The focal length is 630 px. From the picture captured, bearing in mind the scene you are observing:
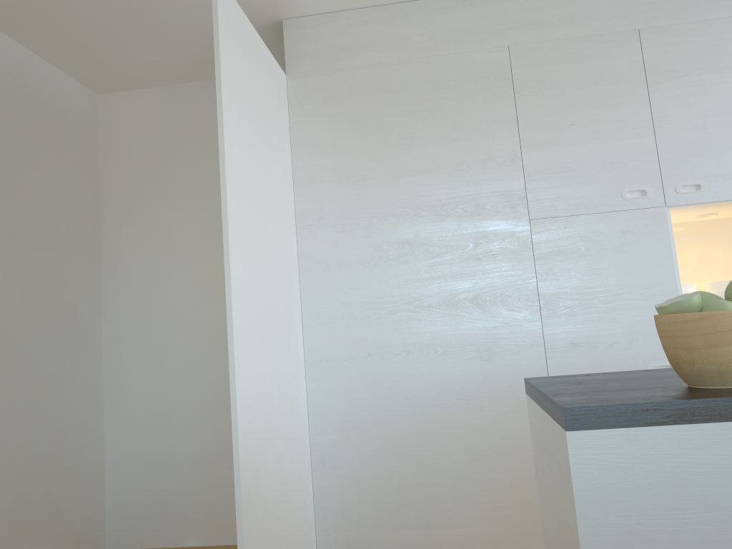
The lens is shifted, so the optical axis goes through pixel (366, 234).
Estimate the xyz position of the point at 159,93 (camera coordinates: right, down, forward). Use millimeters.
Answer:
(-1279, -876, 3924)

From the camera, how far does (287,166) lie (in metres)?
3.01

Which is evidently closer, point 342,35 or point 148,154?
point 342,35

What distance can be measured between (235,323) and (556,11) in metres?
2.14

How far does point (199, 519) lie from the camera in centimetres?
353

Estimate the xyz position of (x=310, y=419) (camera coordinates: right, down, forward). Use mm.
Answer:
(-256, 854, 2924)

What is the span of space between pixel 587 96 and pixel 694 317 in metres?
2.02

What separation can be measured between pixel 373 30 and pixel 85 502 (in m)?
2.93

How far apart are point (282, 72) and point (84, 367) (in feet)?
6.49

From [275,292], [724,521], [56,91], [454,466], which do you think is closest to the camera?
[724,521]

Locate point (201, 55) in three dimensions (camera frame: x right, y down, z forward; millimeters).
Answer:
(-925, -1006, 3551)

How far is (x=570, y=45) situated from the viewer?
3.00 meters

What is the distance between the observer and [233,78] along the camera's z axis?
2.31 metres

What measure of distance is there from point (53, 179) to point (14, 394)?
1.15 metres

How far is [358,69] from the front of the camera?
3.13 metres

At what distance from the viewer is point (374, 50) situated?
10.3 ft

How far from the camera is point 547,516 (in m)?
1.45

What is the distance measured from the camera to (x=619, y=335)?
2.79 m

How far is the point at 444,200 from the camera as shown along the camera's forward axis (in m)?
2.98

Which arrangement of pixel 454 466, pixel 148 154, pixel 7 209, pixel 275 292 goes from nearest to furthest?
1. pixel 275 292
2. pixel 454 466
3. pixel 7 209
4. pixel 148 154

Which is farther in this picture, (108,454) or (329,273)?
(108,454)

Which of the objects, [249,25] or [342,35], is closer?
[249,25]

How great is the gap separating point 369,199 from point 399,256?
313 millimetres
